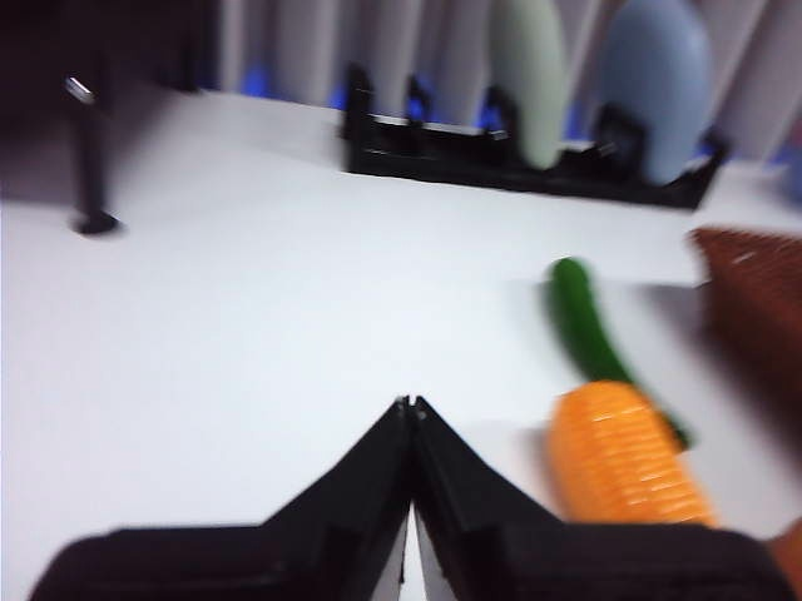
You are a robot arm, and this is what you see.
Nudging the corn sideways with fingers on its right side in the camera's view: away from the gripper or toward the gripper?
toward the gripper

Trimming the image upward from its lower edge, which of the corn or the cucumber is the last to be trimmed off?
the cucumber

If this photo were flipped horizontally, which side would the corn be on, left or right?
left

